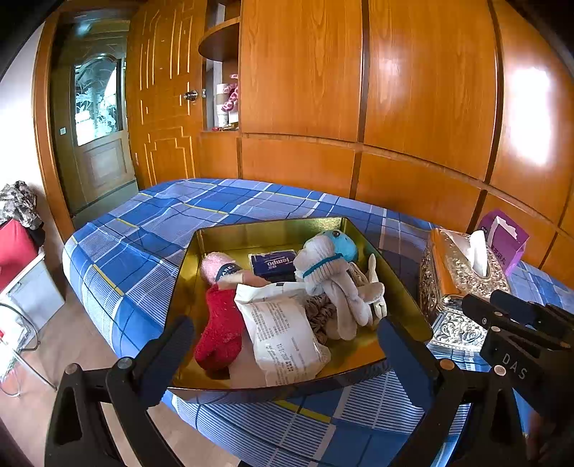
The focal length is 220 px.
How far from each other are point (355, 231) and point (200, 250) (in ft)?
0.89

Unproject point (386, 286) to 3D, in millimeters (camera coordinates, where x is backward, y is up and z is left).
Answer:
(-281, -49, -140)

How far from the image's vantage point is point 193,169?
4.251 ft

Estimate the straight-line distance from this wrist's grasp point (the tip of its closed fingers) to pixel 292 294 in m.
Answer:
0.11

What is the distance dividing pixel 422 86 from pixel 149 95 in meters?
1.66

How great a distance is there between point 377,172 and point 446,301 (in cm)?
45.1

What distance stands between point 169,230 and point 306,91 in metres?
0.51

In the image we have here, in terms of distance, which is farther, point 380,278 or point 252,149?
point 252,149

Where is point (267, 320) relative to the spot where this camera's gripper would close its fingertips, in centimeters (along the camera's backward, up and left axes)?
(-6.7, -3.0, 1.7)

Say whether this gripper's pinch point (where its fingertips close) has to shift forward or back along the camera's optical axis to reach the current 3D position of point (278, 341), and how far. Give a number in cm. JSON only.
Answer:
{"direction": "forward", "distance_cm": 5.8}

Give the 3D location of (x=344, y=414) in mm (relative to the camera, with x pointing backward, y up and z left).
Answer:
(-169, -163, -59)

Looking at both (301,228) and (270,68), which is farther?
(270,68)

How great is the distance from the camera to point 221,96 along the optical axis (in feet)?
2.85

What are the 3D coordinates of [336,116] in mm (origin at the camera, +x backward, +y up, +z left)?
(-498, 359, -137)

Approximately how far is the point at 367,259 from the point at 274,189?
0.40 meters

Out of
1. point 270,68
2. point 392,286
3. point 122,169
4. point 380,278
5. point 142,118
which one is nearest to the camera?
point 392,286

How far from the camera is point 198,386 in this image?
194 millimetres

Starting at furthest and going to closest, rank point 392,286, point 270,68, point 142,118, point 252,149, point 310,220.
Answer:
point 142,118
point 252,149
point 270,68
point 310,220
point 392,286

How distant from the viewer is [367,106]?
44.9 centimetres

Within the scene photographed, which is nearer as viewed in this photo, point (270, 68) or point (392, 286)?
point (392, 286)

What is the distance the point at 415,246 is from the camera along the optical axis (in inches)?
16.04

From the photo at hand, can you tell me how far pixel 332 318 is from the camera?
0.23 metres

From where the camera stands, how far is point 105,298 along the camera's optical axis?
286mm

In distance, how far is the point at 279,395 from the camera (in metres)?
0.17

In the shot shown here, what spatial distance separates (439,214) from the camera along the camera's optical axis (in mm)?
504

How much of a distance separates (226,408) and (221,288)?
0.431 ft

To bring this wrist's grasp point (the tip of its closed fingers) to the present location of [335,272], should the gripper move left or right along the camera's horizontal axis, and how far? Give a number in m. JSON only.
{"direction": "right", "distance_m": 0.052}
